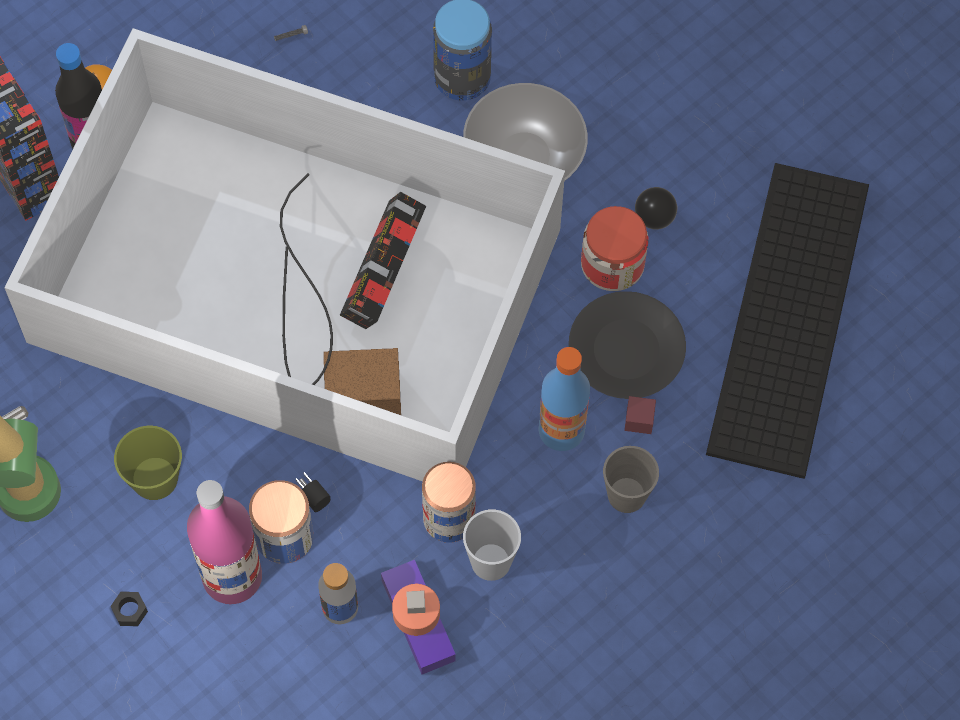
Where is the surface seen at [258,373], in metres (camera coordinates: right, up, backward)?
(-0.272, -0.017, -2.996)

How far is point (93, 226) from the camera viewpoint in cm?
326.0

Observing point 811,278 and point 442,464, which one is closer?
point 442,464

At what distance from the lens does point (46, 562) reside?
307.5 centimetres

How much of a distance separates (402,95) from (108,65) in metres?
0.408

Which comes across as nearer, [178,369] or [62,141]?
[178,369]

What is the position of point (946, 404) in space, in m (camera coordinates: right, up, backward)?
(0.607, -0.058, -3.171)

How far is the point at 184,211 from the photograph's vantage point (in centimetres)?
327.0

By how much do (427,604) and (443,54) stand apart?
74.9 cm

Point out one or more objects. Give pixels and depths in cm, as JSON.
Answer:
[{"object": "plate", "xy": [628, 344], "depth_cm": 319.7}, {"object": "cup", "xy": [149, 461], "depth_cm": 312.6}]

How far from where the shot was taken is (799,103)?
334.7 cm

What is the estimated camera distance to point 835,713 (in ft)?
9.862

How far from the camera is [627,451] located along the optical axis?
120.53 inches

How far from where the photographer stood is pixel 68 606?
305.2 cm

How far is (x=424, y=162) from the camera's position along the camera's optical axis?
10.513ft

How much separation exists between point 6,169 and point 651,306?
85.6cm

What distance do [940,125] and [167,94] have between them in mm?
1054
